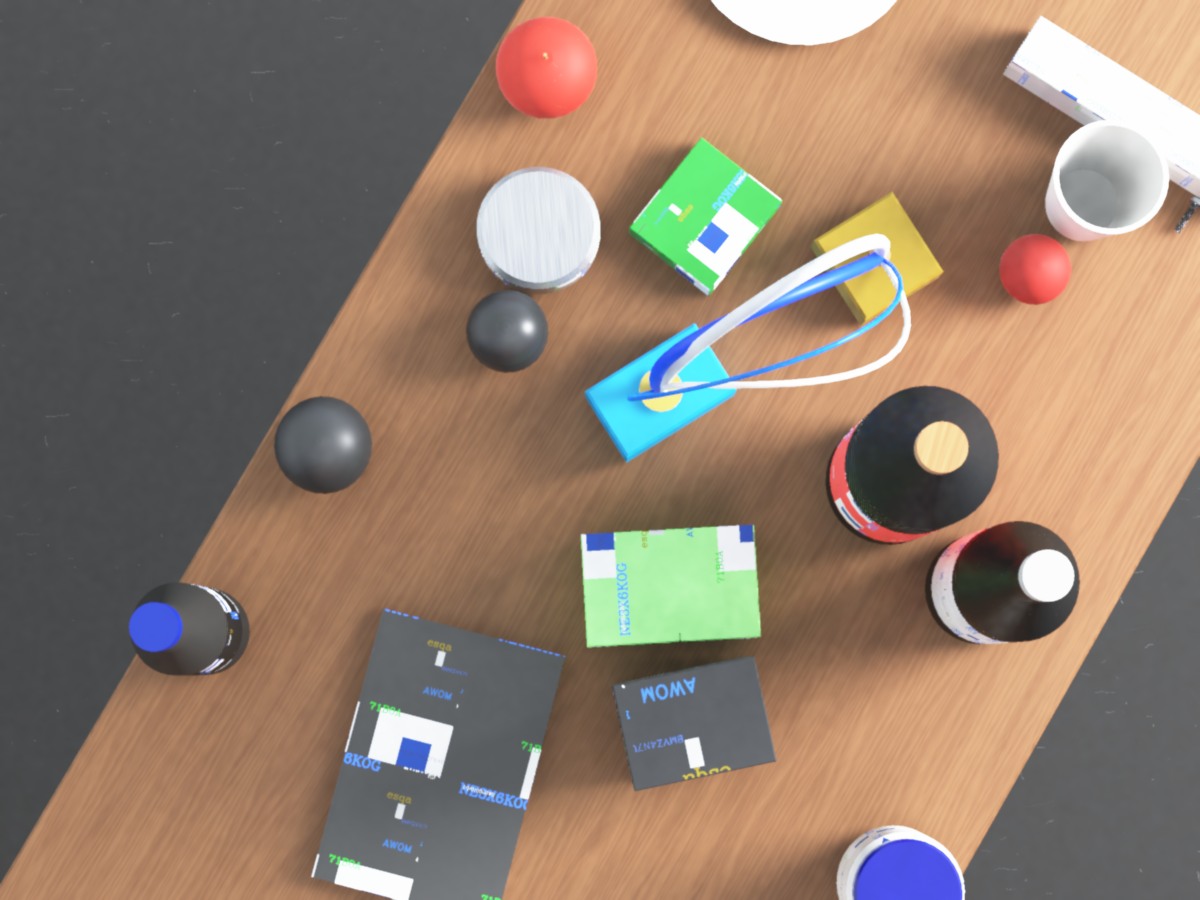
**Question:** Tell me how far it is between the spot at [687, 553] and the ball located at [323, 445]. Measure in meters.
**Answer:** 0.26 metres

**Question:** What depth does the camera see the book located at [438, 763] at? Measure in meters.
**Answer:** 1.93 metres

**Question:** How much more depth does the can located at [538, 230] have than the bottle located at [912, 466]? Measure in meters.
**Answer:** 0.26 metres

